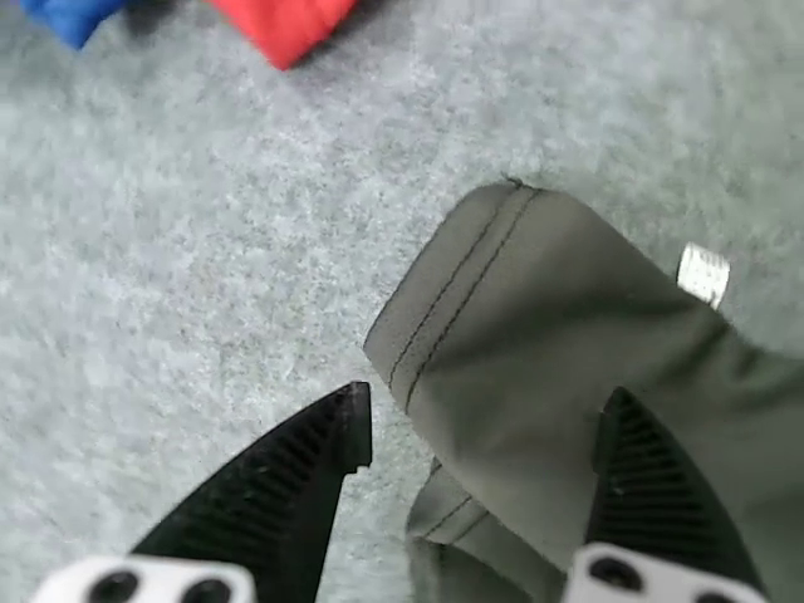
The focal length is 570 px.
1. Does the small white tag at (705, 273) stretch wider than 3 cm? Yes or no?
no
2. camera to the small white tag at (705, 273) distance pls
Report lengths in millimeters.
159 mm
